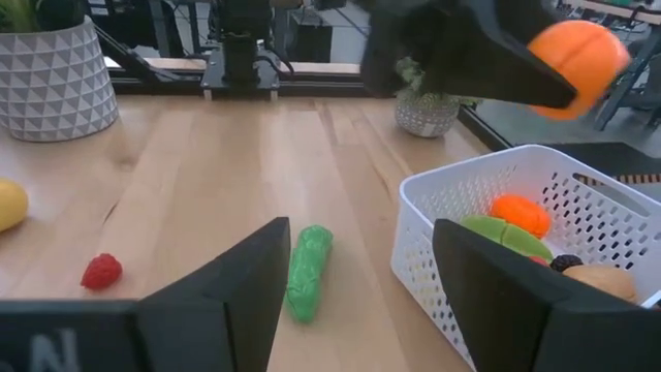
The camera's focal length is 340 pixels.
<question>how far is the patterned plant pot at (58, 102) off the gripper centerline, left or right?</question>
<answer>left 32.8 centimetres</answer>
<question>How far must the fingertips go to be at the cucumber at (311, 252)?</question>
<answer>17.1 centimetres</answer>
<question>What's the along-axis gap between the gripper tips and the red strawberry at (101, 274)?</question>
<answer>11.6 centimetres</answer>
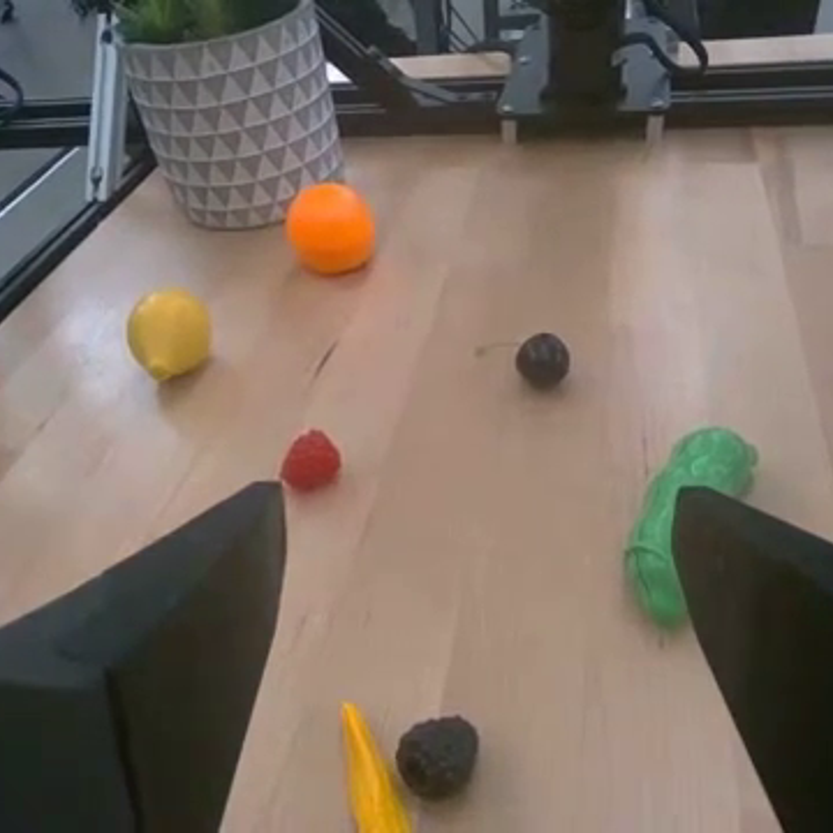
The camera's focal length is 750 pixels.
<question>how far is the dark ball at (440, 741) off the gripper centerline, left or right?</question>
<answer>left 0.1 centimetres</answer>
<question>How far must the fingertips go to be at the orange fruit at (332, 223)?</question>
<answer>36.3 centimetres</answer>
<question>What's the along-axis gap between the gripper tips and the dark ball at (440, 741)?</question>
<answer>8.4 centimetres</answer>
